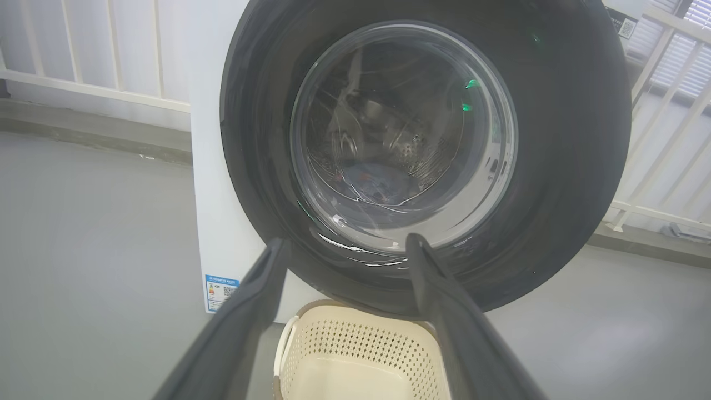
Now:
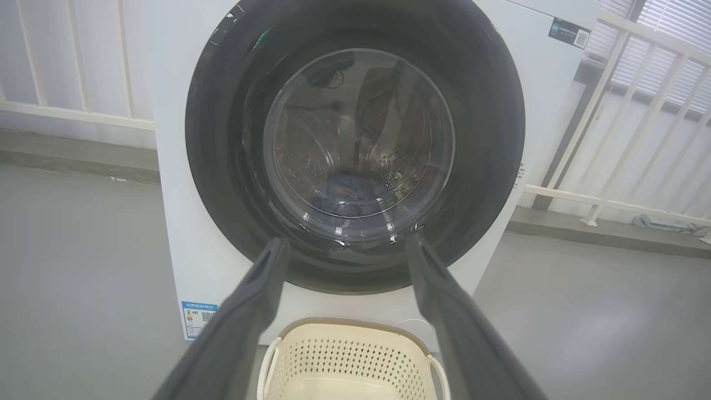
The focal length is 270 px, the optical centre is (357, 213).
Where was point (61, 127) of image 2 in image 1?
[95, 104]
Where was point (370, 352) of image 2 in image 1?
[383, 338]
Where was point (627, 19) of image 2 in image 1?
[673, 15]
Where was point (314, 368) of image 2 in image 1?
[328, 349]
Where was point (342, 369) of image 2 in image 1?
[355, 352]
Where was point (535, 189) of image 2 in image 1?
hidden
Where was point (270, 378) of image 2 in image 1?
[287, 353]
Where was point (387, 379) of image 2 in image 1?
[399, 366]
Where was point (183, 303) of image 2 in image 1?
[206, 277]
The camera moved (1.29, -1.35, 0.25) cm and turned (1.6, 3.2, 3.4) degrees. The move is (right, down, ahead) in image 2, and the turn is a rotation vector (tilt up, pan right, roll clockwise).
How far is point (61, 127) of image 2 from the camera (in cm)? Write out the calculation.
In image 1: (95, 104)
Lens distortion: too large to triangulate
Estimated depth ~ 113.7 cm
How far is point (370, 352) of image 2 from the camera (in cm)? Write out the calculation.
In image 1: (383, 338)
Lens distortion: small
With the camera's turn undone = (383, 338) rotated by (-1.6, -3.2, -3.4) degrees = (376, 345)
Disparity in y = 345 - 352 = -7 px, too small to triangulate
Estimated depth ~ 56.1 cm
